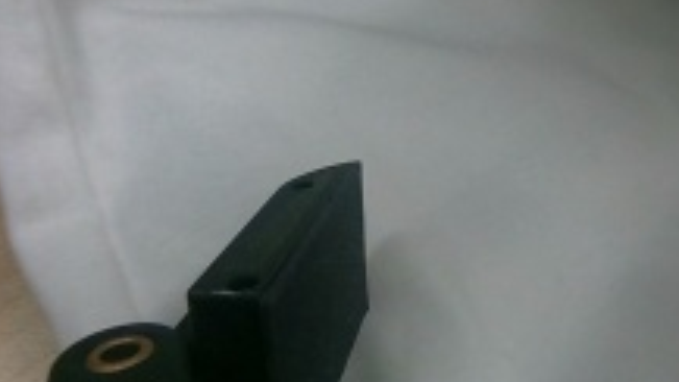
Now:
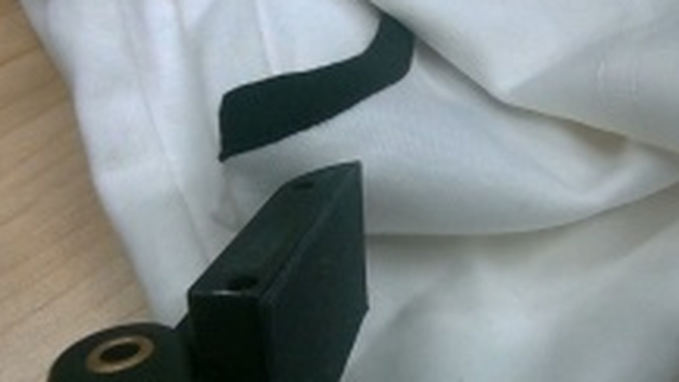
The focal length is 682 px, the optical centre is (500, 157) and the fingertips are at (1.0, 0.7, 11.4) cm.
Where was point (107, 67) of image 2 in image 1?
[27, 98]
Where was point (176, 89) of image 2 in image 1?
[112, 120]
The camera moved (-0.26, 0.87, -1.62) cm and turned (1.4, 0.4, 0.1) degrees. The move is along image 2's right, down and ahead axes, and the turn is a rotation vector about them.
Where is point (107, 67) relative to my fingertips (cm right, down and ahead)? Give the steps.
In image 1: (27, 98)
Lens distortion: small
Corrected for the turn = (27, 98) rotated by (-1.4, -0.4, -0.1) degrees = (21, 115)
Shift in x = 21 - 107 = -86 px
Pixels from centre = 21 - 500 = -479 px
Depth = (focal length * move right - pixels from centre * move ahead) / shift = (682 * (-0.26) - (-479) * (-1.62)) / (-86) = (-177.32 - 775.98) / (-86) = -953.3 / (-86) = 11.1 cm
Right of the camera = (x - centre x) * depth / focal length = (107 - 500) * 11.1 / 682 = -6.4 cm
Down from the camera = (y - centre y) * depth / focal length = (67 - 157) * 11.1 / 682 = -1.5 cm
Offset = (right, down, depth) - fingertips = (-6.4, -1.5, 11.1) - (1.0, 0.7, 11.4) = (-7.4, -2.2, -0.3) cm
Is that point where the fingertips would close? no
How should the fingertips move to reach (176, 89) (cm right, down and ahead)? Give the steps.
In image 1: (112, 120)
Lens distortion: small
Corrected for the turn = (112, 120) rotated by (-1.4, -0.4, -0.1) degrees = (106, 137)
Shift in x = 106 - 176 = -70 px
Pixels from centre = 106 - 500 = -394 px
Depth = (focal length * move right - pixels from centre * move ahead) / shift = (682 * (-0.26) - (-394) * (-1.62)) / (-70) = (-177.32 - 638.28) / (-70) = -815.6 / (-70) = 11.7 cm
Right of the camera = (x - centre x) * depth / focal length = (176 - 500) * 11.7 / 682 = -5.6 cm
Down from the camera = (y - centre y) * depth / focal length = (89 - 157) * 11.7 / 682 = -1.2 cm
Offset = (right, down, depth) - fingertips = (-5.6, -1.2, 11.7) - (1.0, 0.7, 11.4) = (-6.6, -1.9, 0.3) cm
Is that point where the fingertips would close? no
